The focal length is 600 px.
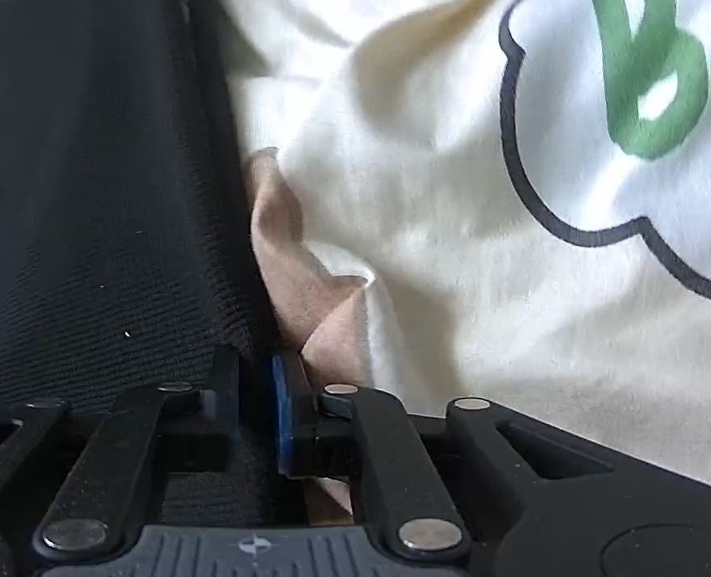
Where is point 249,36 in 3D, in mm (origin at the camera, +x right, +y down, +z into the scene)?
(-35, -88, 195)

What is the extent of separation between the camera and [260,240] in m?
0.16

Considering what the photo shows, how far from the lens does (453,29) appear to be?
0.15 metres

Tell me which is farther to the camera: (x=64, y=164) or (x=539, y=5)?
(x=64, y=164)

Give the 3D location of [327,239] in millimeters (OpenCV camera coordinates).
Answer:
(-7, -13, 157)

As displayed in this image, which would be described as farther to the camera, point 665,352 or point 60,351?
point 60,351

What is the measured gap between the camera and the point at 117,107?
0.674ft

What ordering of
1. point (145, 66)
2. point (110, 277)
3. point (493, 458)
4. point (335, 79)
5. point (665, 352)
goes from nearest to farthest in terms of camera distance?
point (493, 458)
point (665, 352)
point (335, 79)
point (110, 277)
point (145, 66)

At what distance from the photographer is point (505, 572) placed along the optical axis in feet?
0.19

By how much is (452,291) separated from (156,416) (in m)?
0.08

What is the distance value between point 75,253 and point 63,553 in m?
0.17

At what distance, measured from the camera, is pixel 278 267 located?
0.519 feet

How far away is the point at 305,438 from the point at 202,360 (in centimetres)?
6.3

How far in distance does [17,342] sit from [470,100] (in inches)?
6.78

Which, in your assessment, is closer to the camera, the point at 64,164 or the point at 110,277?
the point at 110,277

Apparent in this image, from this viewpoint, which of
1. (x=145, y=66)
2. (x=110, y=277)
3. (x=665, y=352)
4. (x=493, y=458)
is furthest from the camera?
(x=145, y=66)

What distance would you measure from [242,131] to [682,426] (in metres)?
0.15

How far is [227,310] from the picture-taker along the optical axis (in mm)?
155

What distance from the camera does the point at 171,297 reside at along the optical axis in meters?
0.16

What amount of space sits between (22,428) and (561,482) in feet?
0.24

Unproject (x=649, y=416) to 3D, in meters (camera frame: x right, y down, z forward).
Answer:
(0.065, 0.029, 0.120)

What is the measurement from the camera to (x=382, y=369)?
143 millimetres

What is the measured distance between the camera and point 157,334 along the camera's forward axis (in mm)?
160
